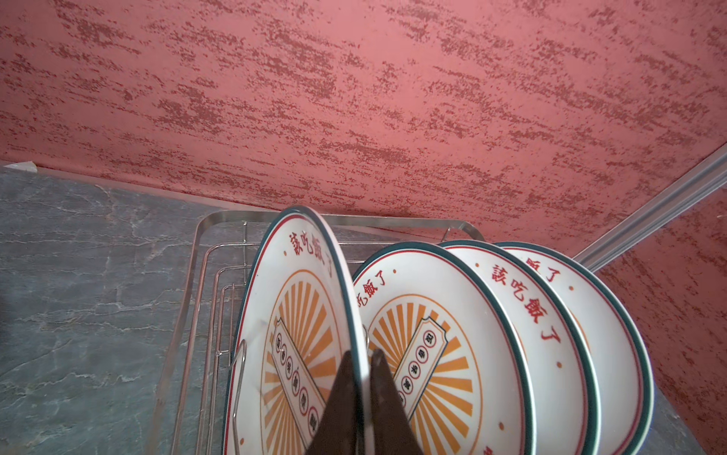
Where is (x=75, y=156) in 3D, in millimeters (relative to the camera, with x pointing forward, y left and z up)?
(335, 373, 80)

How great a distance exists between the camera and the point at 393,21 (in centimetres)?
25.3

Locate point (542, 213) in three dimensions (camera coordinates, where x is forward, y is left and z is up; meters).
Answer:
(0.466, -0.334, 0.013)

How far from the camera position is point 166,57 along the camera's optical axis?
263 mm

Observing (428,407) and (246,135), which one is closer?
(428,407)

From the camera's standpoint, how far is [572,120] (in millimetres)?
343

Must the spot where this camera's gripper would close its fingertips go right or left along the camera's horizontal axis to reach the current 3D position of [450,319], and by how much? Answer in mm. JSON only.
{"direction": "right", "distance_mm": 67}

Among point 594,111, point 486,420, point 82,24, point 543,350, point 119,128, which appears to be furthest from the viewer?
point 594,111

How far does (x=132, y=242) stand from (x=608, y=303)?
0.460 m

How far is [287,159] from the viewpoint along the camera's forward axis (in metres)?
0.353

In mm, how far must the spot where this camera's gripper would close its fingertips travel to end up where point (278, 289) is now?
106

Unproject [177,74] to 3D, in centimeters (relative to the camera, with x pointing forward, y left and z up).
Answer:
(27.4, 19.5, 14.7)

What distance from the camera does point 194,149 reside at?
33.6cm

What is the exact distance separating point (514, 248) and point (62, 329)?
16.54 inches

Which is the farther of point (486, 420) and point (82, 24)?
point (82, 24)

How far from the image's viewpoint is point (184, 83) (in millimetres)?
281

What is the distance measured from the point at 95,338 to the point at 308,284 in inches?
8.94

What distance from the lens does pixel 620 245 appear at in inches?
20.15

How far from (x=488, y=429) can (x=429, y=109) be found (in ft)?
0.968

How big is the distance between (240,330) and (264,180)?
21.6cm

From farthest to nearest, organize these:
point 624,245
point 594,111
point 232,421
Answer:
point 624,245
point 594,111
point 232,421

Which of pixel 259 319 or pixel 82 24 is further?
pixel 82 24

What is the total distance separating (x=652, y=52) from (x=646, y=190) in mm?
270

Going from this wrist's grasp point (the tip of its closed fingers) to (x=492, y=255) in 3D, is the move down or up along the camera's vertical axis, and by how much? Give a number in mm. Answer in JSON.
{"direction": "up", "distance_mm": 24}

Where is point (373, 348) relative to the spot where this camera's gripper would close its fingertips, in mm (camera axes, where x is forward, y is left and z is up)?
(136, -14, -57)

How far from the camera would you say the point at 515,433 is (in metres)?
0.133

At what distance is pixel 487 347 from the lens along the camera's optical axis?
0.156 metres
